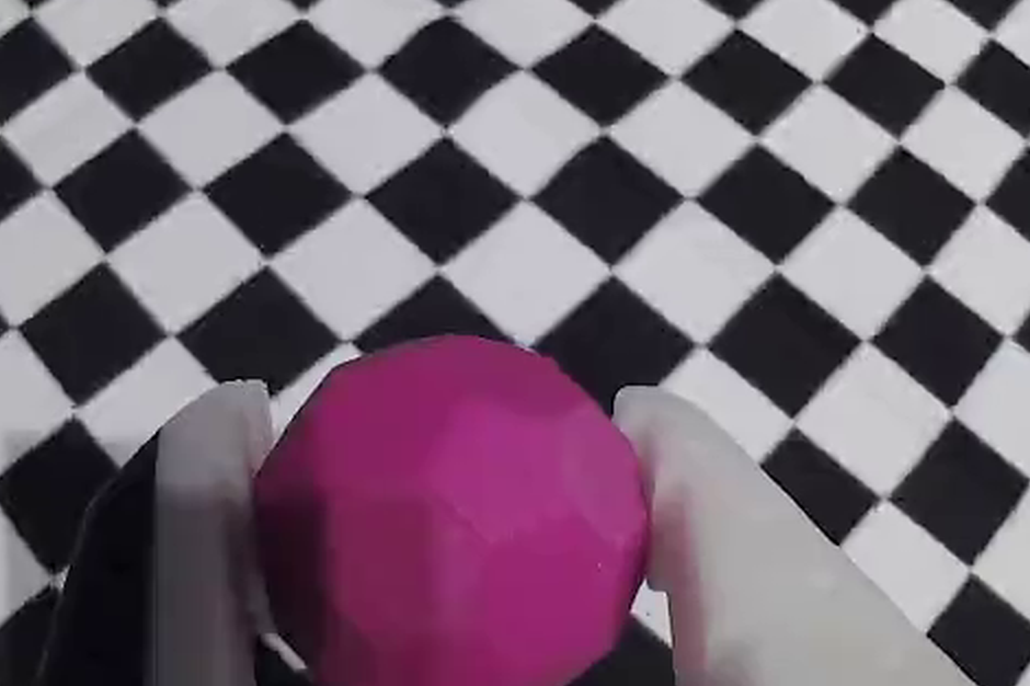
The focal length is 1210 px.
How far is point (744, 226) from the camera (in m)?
0.21
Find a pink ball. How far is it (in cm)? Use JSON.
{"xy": [450, 502], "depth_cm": 9.3}
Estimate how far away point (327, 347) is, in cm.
19.1
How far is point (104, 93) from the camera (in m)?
0.22
